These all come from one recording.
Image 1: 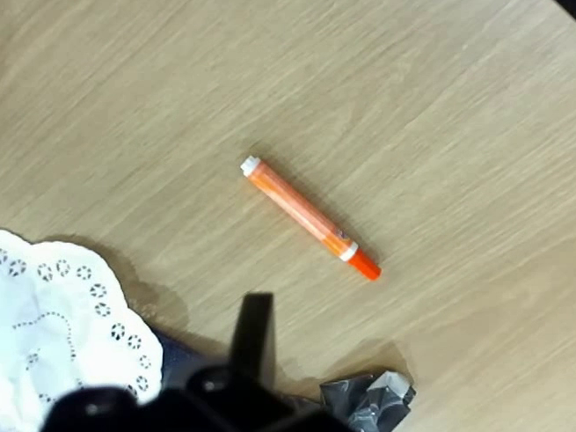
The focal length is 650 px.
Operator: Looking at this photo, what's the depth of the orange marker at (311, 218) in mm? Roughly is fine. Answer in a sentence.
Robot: It's 469 mm away.
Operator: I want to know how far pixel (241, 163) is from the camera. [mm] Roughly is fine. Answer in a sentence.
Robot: I'd estimate 474 mm.
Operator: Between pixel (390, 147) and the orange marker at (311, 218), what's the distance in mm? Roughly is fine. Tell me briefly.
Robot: Looks like 77 mm.
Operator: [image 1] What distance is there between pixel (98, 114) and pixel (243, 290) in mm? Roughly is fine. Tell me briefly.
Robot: About 167 mm.
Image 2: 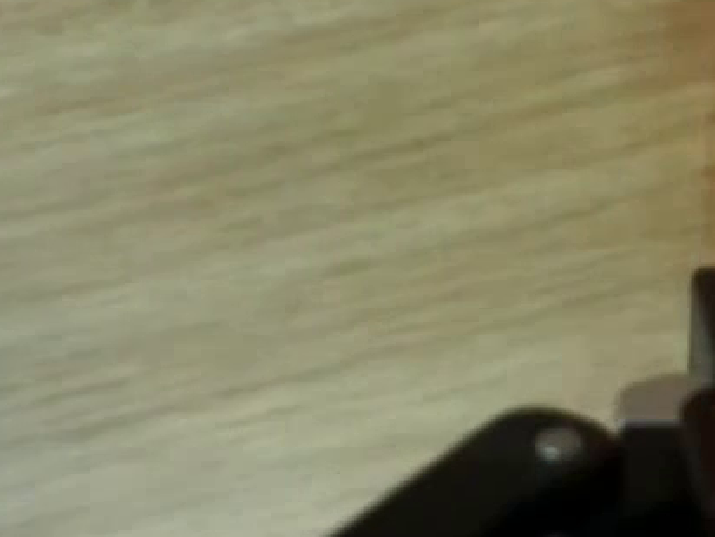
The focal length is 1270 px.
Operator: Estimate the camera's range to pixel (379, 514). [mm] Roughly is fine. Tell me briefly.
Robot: 112 mm or so.
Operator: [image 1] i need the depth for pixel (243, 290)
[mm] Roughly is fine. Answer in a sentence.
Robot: The camera is 506 mm from pixel (243, 290).
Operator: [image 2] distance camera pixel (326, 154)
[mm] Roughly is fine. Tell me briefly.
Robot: 178 mm.
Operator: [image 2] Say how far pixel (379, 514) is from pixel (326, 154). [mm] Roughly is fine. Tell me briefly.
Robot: ~76 mm
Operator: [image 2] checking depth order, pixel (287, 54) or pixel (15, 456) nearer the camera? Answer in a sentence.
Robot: That's pixel (287, 54).
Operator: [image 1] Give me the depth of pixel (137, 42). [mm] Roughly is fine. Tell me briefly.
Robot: 451 mm from the camera.
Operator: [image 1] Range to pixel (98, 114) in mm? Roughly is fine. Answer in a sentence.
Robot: I'd estimate 468 mm.
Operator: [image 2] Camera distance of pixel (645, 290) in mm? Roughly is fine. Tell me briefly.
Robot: About 183 mm.
